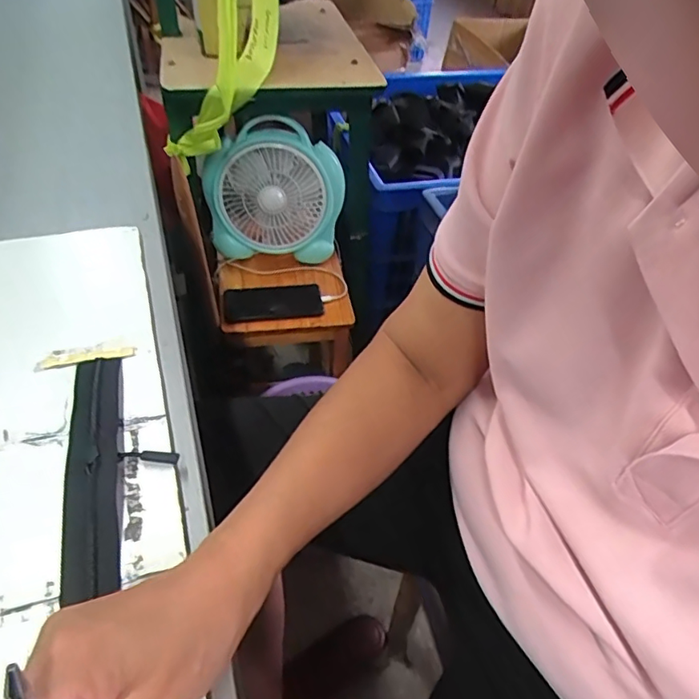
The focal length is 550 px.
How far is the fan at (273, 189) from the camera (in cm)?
96.7
